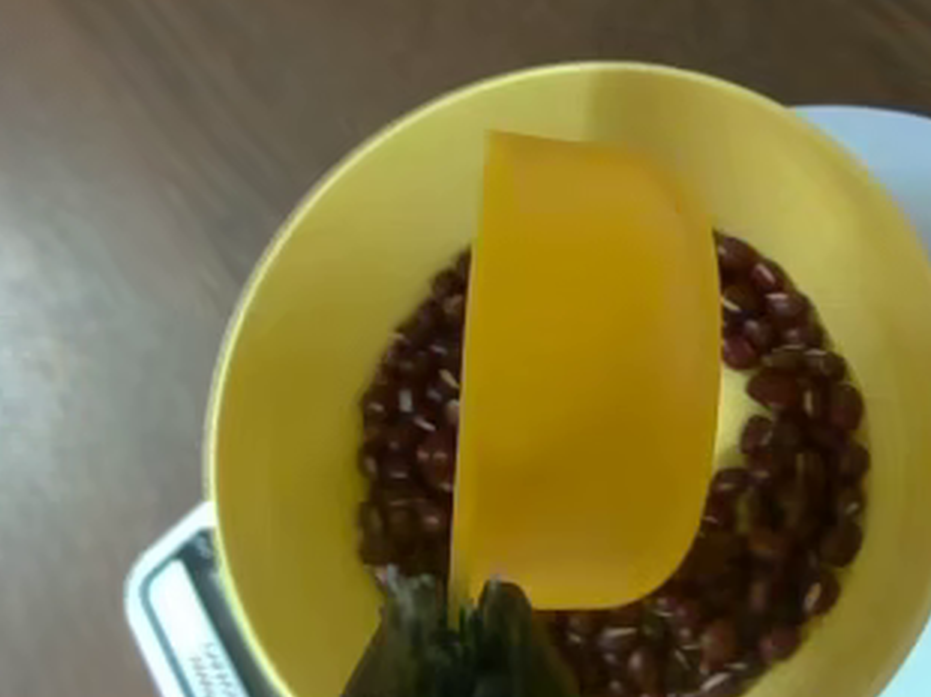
Q: teleop here, will the scoop fit between the pads at 3 inches open?
a: Yes b: No
A: a: Yes
Q: Estimate the true distance between the bowl at pixel (379, 226) and the scoop at pixel (587, 428).
a: 3.4 inches b: 1.7 inches
A: a: 3.4 inches
Q: What's the physical length of the scoop?
a: 2.2 inches b: 1.4 inches
A: a: 2.2 inches
Q: which one is more distant the scoop or the bowl
a: the scoop b: the bowl
A: b: the bowl
